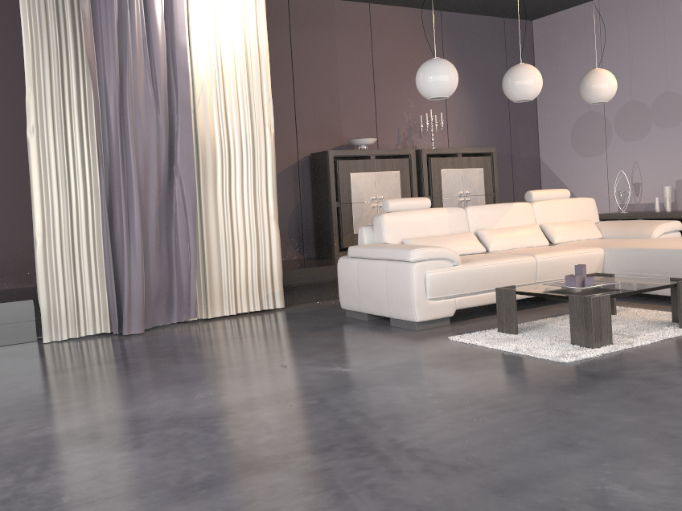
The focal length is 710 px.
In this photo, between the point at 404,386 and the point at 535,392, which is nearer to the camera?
the point at 535,392

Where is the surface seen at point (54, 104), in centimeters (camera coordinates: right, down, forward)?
(-202, -106, 492)

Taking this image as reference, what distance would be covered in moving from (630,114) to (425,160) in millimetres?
2372

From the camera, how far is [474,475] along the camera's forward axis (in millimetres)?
2210

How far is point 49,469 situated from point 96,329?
2.79 metres

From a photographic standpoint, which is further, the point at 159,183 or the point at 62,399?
the point at 159,183

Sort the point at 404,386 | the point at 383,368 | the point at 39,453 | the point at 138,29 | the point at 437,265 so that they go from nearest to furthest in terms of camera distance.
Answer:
the point at 39,453, the point at 404,386, the point at 383,368, the point at 437,265, the point at 138,29

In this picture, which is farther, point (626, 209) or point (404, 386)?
point (626, 209)

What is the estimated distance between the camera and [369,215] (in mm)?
7225

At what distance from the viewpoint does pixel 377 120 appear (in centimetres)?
774

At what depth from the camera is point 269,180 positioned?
5813 millimetres

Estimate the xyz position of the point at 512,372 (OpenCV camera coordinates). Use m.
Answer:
(0.81, 0.55, 3.42)

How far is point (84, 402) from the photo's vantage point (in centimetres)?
332

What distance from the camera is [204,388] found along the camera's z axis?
11.3ft

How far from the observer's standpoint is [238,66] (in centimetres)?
562

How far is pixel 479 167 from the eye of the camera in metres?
7.99

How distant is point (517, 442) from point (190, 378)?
71.9 inches

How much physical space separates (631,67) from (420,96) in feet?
7.61

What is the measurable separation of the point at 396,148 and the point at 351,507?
6.18 meters

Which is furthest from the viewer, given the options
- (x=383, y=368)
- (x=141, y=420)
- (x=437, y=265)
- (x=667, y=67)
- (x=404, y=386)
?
(x=667, y=67)

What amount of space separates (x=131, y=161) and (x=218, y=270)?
1110 mm

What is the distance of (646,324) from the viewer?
4.30 m

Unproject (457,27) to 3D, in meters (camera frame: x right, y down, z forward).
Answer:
(1.37, -2.68, 8.29)
